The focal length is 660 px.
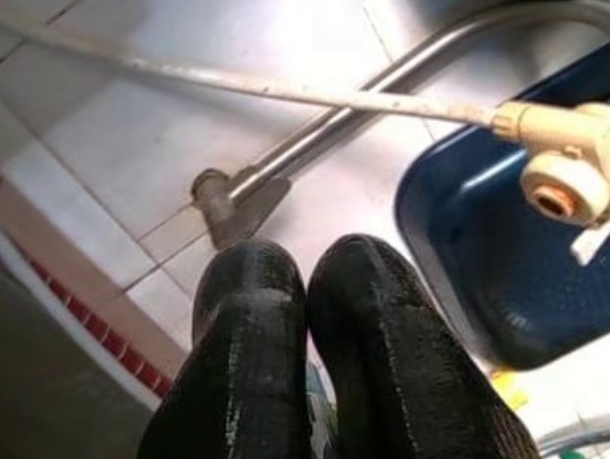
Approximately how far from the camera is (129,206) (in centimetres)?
47.5

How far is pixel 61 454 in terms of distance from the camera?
459 mm

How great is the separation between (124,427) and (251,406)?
43.8 cm

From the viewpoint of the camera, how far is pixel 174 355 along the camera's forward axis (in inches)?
20.89

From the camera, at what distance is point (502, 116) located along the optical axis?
345 mm

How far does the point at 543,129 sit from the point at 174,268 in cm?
30.3

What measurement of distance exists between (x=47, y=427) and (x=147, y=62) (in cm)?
26.2

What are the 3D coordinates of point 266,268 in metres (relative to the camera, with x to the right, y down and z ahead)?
(-0.006, 0.005, 0.091)

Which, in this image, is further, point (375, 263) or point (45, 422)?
point (45, 422)

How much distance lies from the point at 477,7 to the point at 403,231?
0.190 meters

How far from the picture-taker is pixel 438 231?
53.2cm

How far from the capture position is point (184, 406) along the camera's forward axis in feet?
0.212

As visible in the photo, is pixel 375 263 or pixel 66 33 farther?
pixel 66 33

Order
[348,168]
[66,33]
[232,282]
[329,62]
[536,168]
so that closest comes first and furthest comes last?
[232,282]
[536,168]
[66,33]
[329,62]
[348,168]

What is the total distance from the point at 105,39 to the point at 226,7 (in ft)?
0.268

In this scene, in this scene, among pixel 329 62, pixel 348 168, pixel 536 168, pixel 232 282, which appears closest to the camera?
pixel 232 282

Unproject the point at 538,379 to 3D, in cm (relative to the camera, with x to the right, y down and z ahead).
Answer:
(25.4, 16.5, 72.2)

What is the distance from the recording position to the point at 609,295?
59.0 centimetres

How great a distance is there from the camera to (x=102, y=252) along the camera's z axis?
1.596 ft

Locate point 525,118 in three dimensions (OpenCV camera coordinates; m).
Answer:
(0.111, -0.056, 0.333)

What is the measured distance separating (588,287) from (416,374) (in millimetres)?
566

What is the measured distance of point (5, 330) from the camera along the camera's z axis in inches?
15.38

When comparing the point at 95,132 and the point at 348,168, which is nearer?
the point at 95,132
